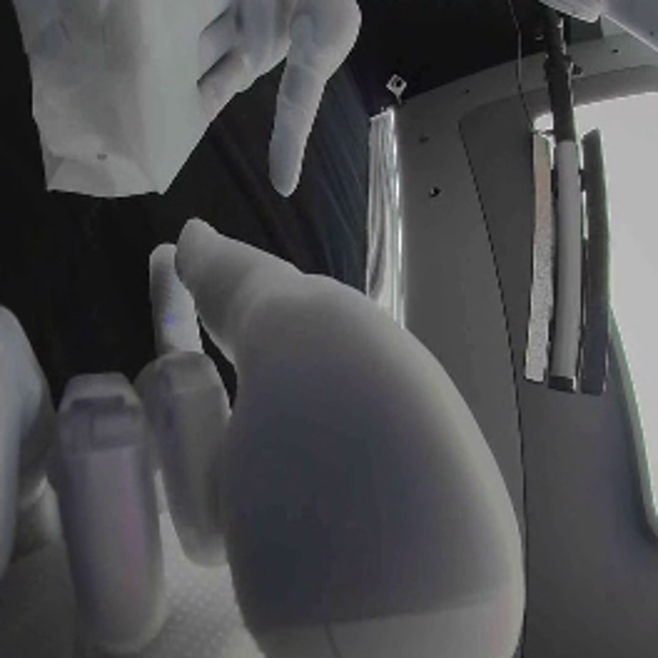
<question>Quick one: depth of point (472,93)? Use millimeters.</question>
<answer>2377 mm</answer>
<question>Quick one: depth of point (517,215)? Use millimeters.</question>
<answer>1735 mm</answer>
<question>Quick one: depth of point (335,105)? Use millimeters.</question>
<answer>1864 mm</answer>
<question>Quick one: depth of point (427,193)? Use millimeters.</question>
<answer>2043 mm</answer>
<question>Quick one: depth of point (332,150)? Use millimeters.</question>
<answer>1693 mm</answer>
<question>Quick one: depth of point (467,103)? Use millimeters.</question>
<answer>2343 mm</answer>
